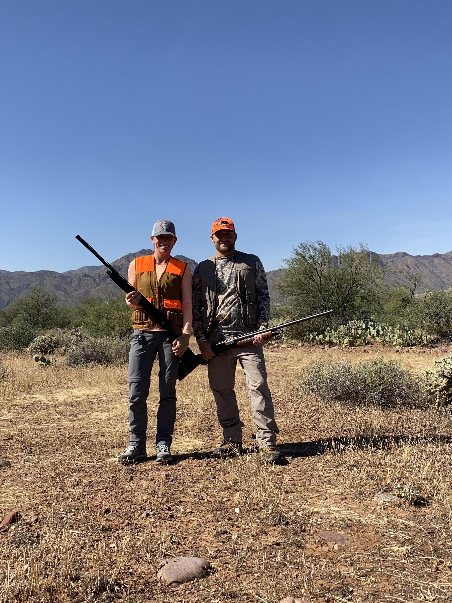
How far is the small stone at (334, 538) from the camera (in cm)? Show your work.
Endpoints: (319, 534), (349, 540)
Physical size ≈ 19.0 cm
Size in the image = √((349 - 319)² + (540 - 534)²) = 31 px
Focal length ≈ 450 px
Depth = focal length · physical size / size in the image = 450 · 19.0 / 31 = 275.8 cm
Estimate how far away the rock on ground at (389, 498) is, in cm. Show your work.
Endpoints: (373, 496), (401, 499)
Physical size ≈ 20.5 cm
Size in the image = √((401 - 373)² + (499 - 496)²) = 28 px
Depth = focal length · physical size / size in the image = 450 · 20.5 / 28 = 329.5 cm
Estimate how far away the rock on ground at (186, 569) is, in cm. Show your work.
Endpoints: (156, 573), (209, 565)
Physical size ≈ 29.7 cm
Size in the image = √((209 - 156)² + (573 - 565)²) = 54 px
Depth = focal length · physical size / size in the image = 450 · 29.7 / 54 = 247.5 cm
